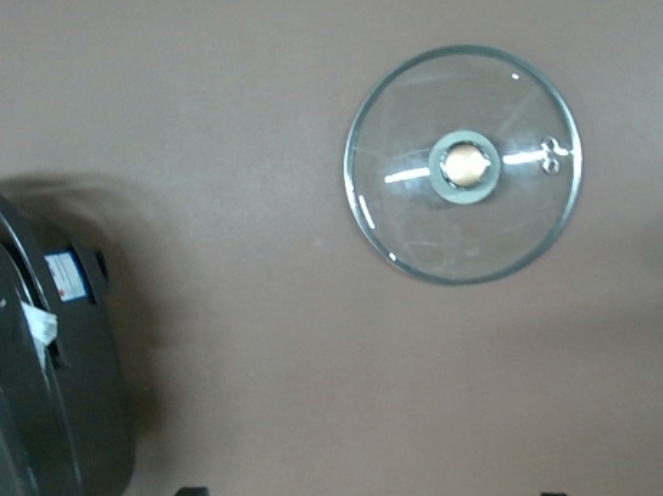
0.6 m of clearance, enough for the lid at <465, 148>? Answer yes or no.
yes
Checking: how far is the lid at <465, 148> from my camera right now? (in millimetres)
525 mm
